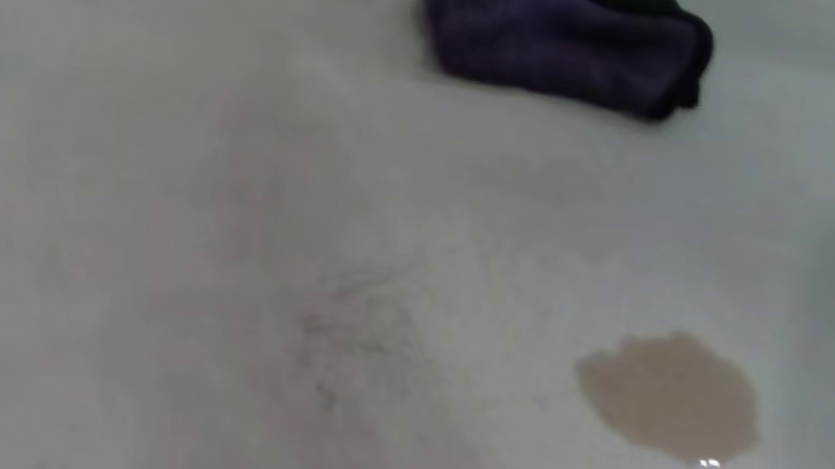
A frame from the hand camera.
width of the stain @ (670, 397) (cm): 5.9
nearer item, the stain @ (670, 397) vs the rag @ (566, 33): stain
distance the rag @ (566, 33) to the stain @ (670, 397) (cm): 18.7
